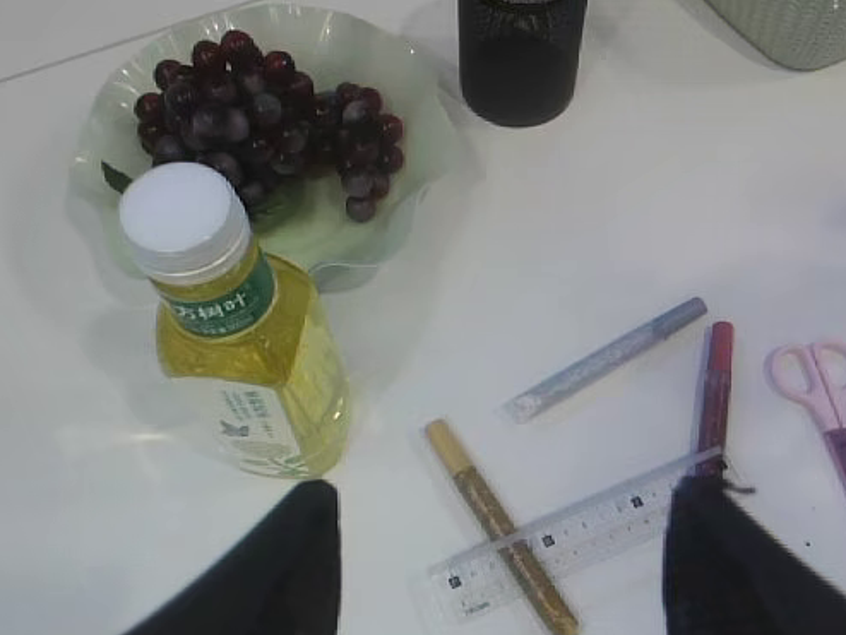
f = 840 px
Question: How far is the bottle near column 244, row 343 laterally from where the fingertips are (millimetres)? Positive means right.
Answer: -99

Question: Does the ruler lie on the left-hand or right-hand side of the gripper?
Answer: right

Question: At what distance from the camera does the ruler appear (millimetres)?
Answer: 438

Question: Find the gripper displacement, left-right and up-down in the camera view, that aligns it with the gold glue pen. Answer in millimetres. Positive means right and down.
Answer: (11, 194)

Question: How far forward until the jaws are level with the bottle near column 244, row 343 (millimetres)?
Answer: 202

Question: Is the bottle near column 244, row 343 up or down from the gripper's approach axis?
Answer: down

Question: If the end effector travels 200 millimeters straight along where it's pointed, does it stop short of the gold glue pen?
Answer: Yes

